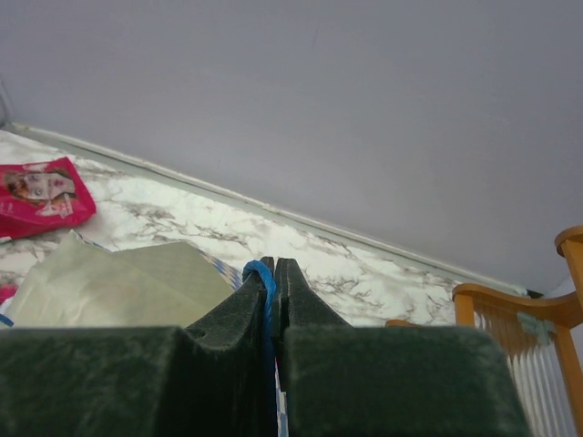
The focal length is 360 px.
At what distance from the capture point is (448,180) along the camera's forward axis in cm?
57.1

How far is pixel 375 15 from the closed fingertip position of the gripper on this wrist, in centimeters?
41.0

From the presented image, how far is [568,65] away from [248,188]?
524mm

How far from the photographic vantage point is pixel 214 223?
0.665m

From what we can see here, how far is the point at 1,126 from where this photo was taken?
758mm

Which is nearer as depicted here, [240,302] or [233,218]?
[240,302]

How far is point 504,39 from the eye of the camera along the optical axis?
1.366 ft

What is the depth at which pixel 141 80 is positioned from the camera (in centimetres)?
60.6

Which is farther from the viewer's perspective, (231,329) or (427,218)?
(427,218)

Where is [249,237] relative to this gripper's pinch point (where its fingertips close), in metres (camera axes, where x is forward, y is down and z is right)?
(0.509, 0.013, -0.074)

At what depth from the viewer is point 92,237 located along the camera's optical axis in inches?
23.75

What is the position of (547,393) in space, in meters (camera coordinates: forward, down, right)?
(0.427, 0.209, 0.307)

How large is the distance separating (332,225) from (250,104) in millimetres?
278

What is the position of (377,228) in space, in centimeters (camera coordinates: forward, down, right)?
(68.8, 1.5, 16.2)

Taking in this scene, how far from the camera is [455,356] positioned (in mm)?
33

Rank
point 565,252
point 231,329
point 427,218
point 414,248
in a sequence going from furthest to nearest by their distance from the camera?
point 414,248
point 427,218
point 565,252
point 231,329

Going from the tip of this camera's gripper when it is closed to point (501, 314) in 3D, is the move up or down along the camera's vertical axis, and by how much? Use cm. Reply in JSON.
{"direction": "down", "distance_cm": 10.0}

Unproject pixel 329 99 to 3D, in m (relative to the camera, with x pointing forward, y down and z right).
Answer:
(0.533, -0.179, 0.054)

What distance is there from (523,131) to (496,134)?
0.033 meters

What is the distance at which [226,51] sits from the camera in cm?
52.7

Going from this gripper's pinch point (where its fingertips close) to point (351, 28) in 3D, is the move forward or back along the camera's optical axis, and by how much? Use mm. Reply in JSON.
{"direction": "forward", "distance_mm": 307}

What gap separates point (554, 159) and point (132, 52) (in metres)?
0.658

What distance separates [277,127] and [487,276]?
19.25 inches

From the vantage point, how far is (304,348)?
0.033 metres

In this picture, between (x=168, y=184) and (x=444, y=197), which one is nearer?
(x=444, y=197)

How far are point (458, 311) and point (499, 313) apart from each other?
5.7 centimetres

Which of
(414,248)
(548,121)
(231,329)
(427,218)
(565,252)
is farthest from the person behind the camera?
(414,248)
